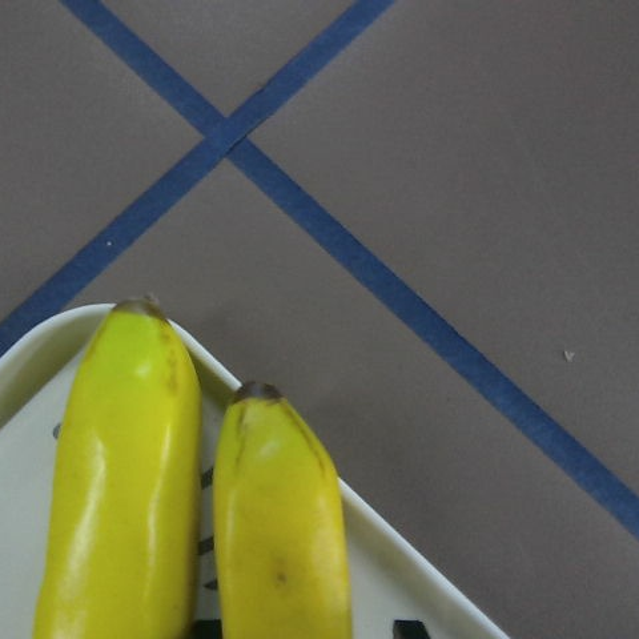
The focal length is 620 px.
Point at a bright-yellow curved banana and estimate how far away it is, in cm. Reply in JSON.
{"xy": [123, 538], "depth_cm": 13.7}
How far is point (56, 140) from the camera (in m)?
0.203
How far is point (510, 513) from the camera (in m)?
0.182
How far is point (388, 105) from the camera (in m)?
0.208
